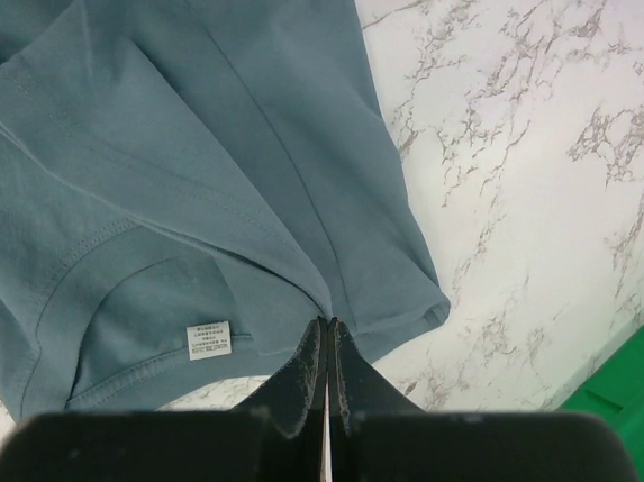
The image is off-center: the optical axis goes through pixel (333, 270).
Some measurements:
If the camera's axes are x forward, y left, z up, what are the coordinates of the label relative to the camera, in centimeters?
[26.8, 7.6, -4.2]
